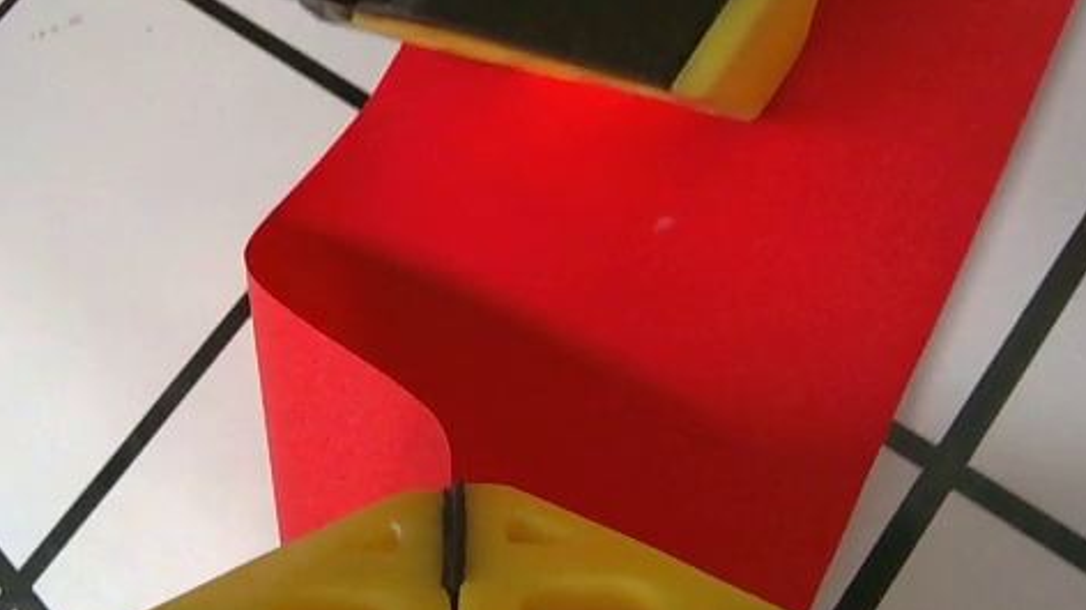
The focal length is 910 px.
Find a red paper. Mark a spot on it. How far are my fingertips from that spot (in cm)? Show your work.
Where the fingertips would meet: pixel (456, 543), depth: about 9.3 cm
Red paper: pixel (654, 311), depth: about 13.6 cm
Forward = object depth - fingertip depth = 13.6 - 9.3 = 4.3 cm
Right of the fingertips: about 3.0 cm
Down from the fingertips: about -1.9 cm
Distance = sqrt(forward^2 + right^2 + down^2) = sqrt(4.3^2 + 3.0^2 + (-1.9)^2) = 5.6 cm
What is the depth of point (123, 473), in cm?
15.0
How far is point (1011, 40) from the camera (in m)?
0.138
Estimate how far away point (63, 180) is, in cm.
17.9
